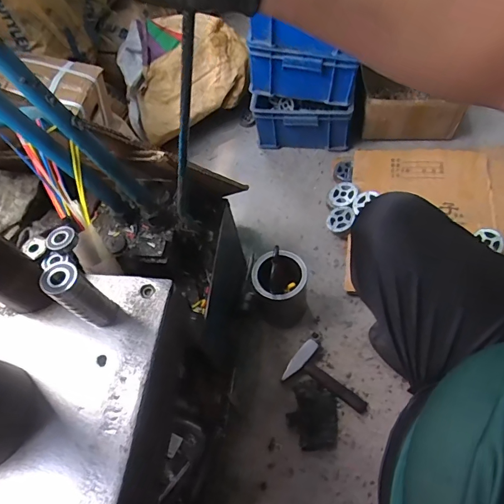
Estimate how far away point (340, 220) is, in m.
1.04
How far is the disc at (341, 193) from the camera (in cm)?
107.5
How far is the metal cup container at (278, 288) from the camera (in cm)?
89.9
